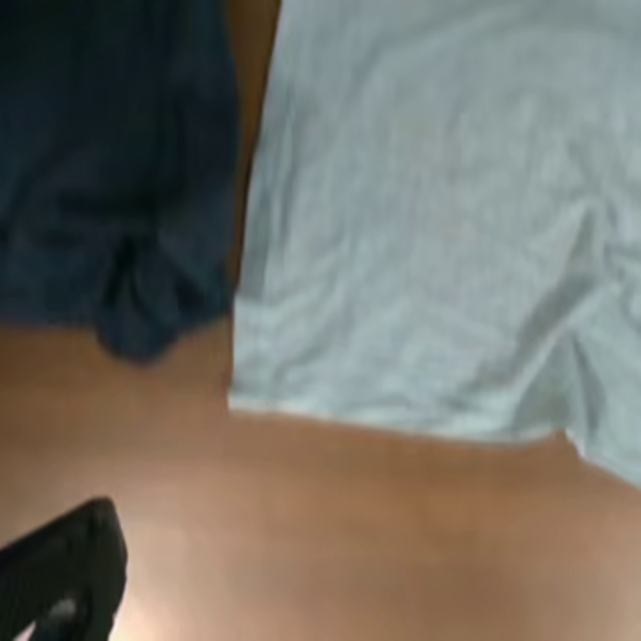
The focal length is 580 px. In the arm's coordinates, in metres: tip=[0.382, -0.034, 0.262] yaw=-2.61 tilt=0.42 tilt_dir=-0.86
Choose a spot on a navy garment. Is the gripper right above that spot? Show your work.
Navy garment: at (32, 161)
Spot straight below the gripper: (439, 356)
Gap right in the picture ≈ -0.222 m
Gap up in the picture ≈ 0.110 m
Picture right, in the arm's axes = (cos(yaw), sin(yaw)) = (cos(-2.61), sin(-2.61)) = (-0.862, -0.507)
Picture up, in the arm's axes = (-sin(yaw), cos(yaw)) = (0.507, -0.862)
Move = gap right × picture right + gap up × picture up = -0.222 × (-0.862, -0.507) + 0.110 × (0.507, -0.862) = (0.247, 0.018) m
New position = tip + move = (0.382, -0.034) + (0.247, 0.018) = (0.629, -0.016) m
Length of the move = √(0.247² + 0.018²) = 0.248 m
Lined up (within 0.02 m)? 0.248 ≥ 0.02, so no
